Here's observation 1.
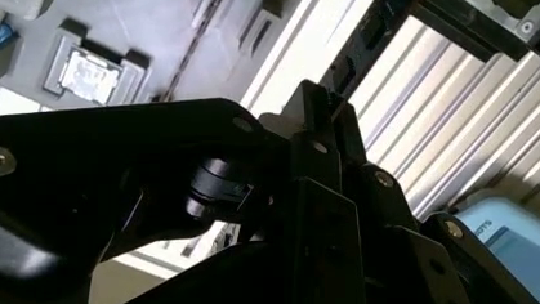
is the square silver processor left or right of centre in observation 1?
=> Left.
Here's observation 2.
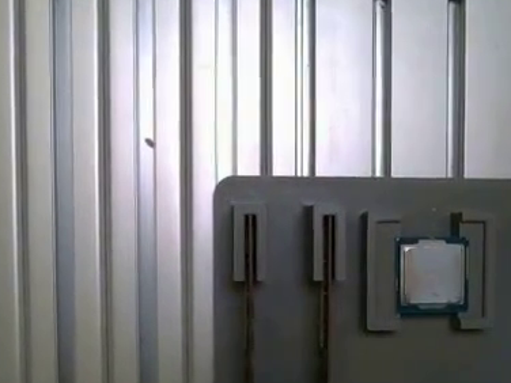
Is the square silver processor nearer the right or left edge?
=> Right.
